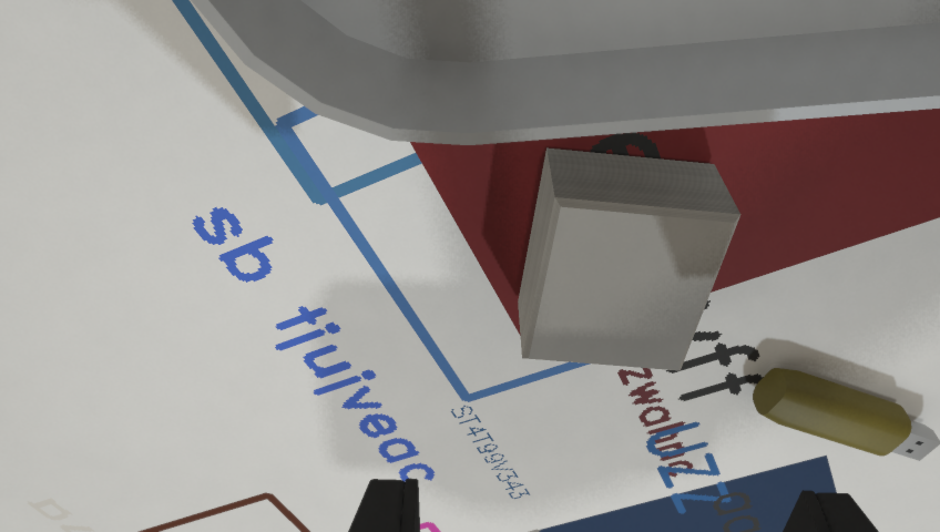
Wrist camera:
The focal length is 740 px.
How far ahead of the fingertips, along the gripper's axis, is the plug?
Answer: 4.8cm
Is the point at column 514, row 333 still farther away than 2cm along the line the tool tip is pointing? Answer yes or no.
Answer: Yes
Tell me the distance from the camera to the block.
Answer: 14.4cm
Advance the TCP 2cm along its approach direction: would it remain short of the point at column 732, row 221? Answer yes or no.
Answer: Yes
